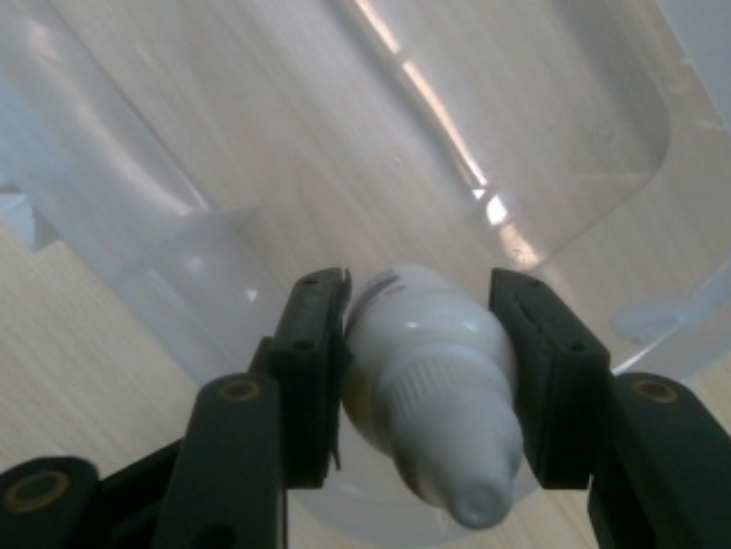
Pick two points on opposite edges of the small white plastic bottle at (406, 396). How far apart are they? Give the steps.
Actual size ≈ 2.9 cm
Endpoints: (343, 396), (515, 396)
Apparent size = 515 − 343 = 172 px
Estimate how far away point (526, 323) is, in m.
0.086
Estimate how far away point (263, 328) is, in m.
0.218
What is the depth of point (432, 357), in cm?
7.6
